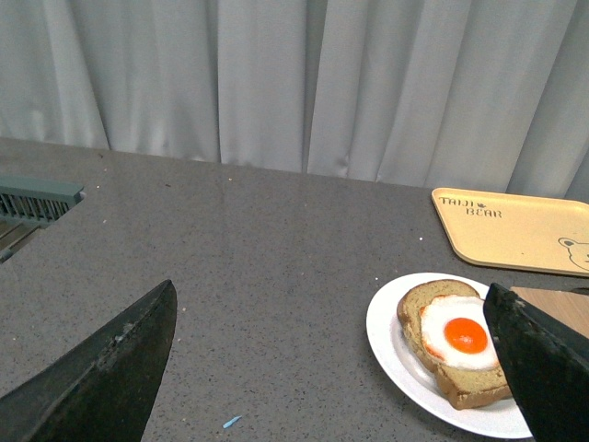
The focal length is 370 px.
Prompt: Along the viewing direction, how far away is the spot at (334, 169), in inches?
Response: 29.1 in.

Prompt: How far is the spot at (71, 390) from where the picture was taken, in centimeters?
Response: 6.1 cm.

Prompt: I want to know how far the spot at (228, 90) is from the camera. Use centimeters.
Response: 68.6 cm.

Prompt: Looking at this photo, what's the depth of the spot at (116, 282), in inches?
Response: 18.3 in.

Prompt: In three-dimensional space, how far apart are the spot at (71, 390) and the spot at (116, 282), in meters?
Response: 0.449 m.

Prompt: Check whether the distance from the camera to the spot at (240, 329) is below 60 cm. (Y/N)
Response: Y.

